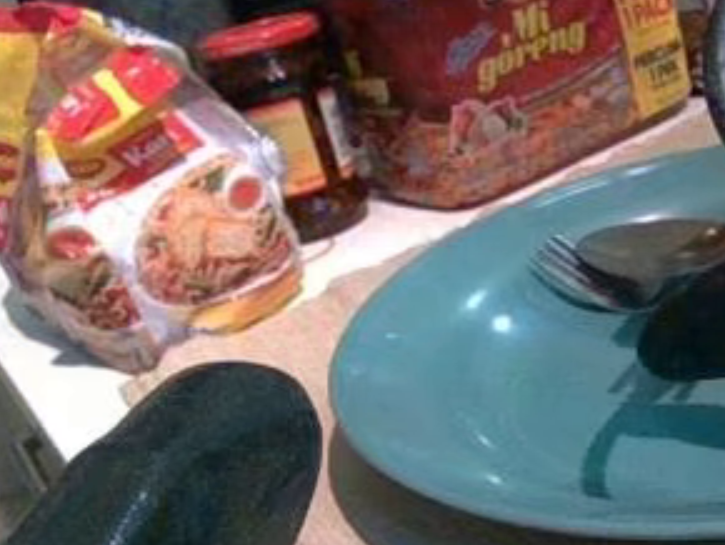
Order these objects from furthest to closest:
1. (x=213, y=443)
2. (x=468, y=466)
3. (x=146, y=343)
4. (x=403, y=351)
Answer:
(x=146, y=343) > (x=403, y=351) > (x=468, y=466) > (x=213, y=443)

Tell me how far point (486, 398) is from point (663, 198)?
0.404ft

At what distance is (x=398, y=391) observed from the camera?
292mm

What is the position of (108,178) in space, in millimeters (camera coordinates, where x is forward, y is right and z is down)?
(426, -98, -36)

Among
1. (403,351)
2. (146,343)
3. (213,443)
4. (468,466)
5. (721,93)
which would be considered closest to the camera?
(213,443)

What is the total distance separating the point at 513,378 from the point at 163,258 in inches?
6.76

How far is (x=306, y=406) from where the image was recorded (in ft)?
0.329

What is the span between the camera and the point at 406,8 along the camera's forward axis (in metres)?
0.490

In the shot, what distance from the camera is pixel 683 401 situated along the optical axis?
275mm

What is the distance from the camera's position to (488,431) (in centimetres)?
28.3

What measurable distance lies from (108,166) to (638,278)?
21.6cm

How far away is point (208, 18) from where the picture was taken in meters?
0.565

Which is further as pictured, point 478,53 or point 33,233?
point 478,53

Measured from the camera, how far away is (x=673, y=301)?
0.256 metres

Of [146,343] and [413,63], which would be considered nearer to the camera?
[146,343]

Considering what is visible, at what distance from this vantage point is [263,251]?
0.450m

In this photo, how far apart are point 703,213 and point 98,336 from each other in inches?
9.82

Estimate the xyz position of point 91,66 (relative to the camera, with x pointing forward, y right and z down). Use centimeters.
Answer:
(43.0, -10.5, -8.1)

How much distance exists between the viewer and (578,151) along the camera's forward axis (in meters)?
0.534

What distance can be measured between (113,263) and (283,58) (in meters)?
0.152

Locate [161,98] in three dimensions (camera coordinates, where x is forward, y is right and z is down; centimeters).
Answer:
(43.0, -7.8, -6.9)

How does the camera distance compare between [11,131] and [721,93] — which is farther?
[11,131]

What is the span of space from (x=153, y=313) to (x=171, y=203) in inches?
1.77
